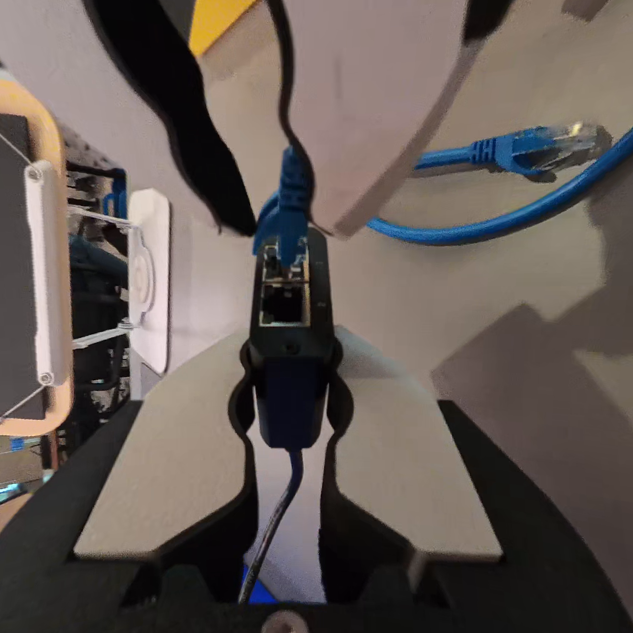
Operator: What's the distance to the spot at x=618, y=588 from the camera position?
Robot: about 13.4 cm
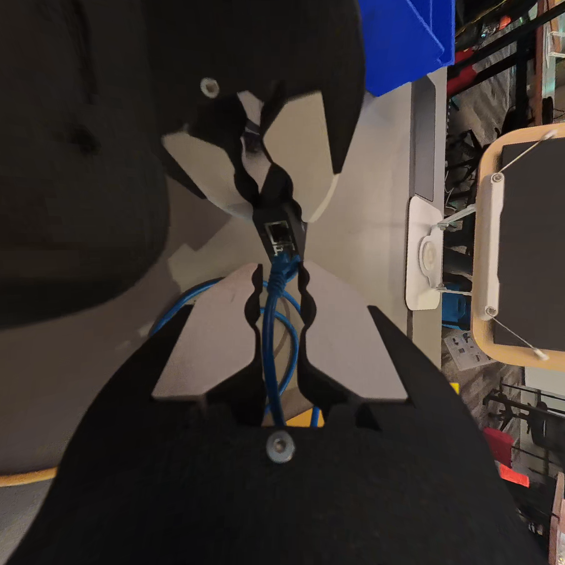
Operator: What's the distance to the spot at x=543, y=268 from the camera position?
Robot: about 32.3 cm
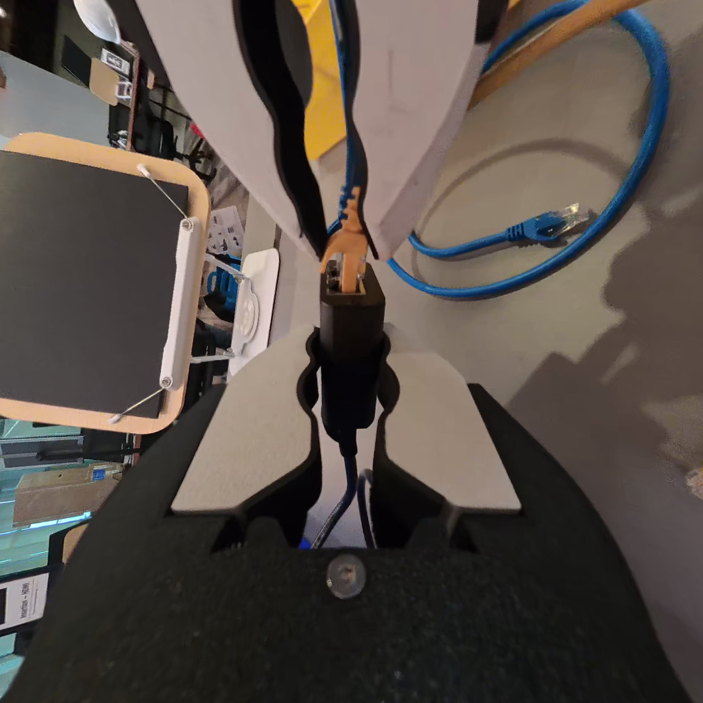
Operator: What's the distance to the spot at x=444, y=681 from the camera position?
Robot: about 3.9 cm
